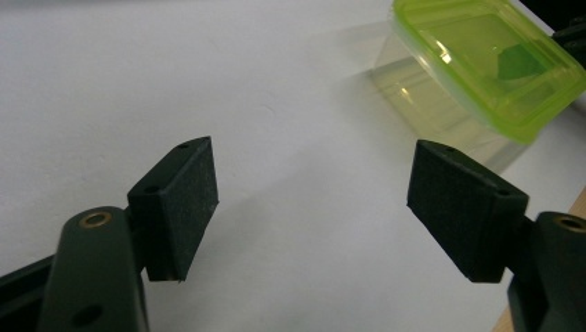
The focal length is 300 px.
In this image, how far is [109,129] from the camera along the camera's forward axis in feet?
0.438

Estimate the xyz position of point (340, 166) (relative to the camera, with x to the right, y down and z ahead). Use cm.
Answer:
(2.7, 0.0, 16.9)

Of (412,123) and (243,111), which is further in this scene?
(412,123)

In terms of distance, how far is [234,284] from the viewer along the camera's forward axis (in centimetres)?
11.9

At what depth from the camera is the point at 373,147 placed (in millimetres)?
187

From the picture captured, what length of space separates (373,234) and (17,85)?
0.177m

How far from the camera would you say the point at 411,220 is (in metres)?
0.168

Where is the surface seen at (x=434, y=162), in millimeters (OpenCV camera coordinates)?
(44, -1, 94)

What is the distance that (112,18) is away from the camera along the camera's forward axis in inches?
6.51

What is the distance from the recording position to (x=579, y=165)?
264 mm

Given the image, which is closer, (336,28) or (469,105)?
(469,105)

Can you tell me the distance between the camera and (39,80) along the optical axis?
5.24 inches

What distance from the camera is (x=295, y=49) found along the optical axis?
0.208 m

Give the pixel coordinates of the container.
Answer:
(483, 62)

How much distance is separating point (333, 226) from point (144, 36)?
147 mm

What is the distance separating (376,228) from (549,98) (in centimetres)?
15.5

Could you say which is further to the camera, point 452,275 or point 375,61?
point 375,61

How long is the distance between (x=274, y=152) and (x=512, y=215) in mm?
108
